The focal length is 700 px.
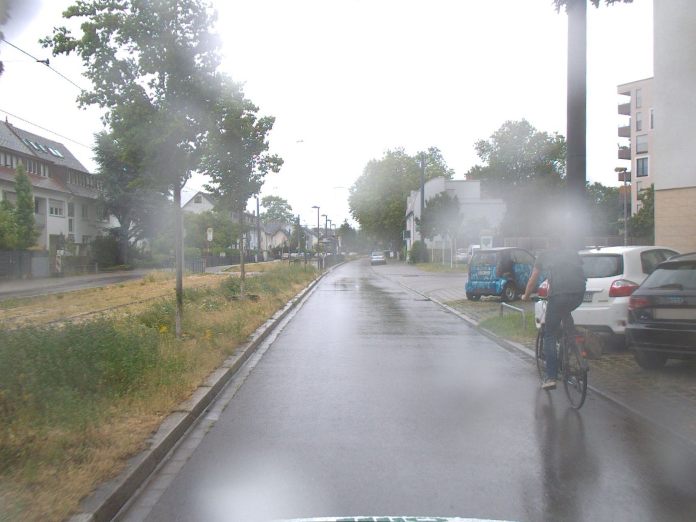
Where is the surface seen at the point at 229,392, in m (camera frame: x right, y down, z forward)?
(-1.31, 1.40, 7.83)

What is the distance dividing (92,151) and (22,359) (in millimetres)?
60570

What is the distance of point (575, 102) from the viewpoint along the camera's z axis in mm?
14875

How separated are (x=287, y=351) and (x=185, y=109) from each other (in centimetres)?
391

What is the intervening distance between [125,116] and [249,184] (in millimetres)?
8078

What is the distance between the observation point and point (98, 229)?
224 ft

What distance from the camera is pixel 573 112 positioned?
585 inches

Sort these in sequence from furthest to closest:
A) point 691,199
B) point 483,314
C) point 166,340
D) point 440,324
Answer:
point 691,199, point 483,314, point 440,324, point 166,340

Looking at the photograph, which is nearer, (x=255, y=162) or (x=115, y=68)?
(x=115, y=68)

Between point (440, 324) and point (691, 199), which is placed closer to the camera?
point (440, 324)

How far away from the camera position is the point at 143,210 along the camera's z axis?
66.7 m

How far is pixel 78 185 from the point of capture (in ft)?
214

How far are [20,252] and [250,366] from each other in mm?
43727

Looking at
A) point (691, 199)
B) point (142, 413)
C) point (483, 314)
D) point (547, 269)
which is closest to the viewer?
point (142, 413)

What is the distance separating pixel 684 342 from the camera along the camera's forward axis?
8.07m

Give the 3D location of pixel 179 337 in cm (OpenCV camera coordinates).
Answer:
(-252, 110, 1055)

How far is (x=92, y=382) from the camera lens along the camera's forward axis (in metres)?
6.67

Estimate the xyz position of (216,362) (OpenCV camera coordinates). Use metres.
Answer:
(-1.58, 1.17, 8.49)

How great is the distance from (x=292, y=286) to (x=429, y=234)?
47.4 meters

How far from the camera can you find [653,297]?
27.3 feet

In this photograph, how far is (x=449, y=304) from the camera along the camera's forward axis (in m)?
19.7

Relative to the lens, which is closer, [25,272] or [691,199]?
[691,199]

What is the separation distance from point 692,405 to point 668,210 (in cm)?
1840
